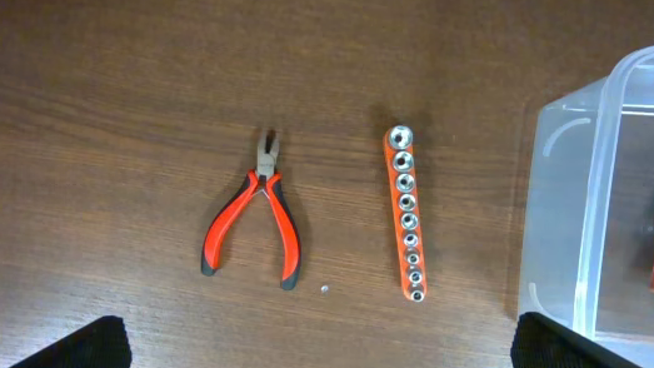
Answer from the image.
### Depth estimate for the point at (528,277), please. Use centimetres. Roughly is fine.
29 cm

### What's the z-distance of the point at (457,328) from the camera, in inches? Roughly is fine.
11 in

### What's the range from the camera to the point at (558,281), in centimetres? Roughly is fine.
29 cm

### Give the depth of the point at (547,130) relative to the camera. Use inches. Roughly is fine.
11 in

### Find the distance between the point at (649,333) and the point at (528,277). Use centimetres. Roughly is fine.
10 cm

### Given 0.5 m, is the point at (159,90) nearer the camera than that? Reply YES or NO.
YES

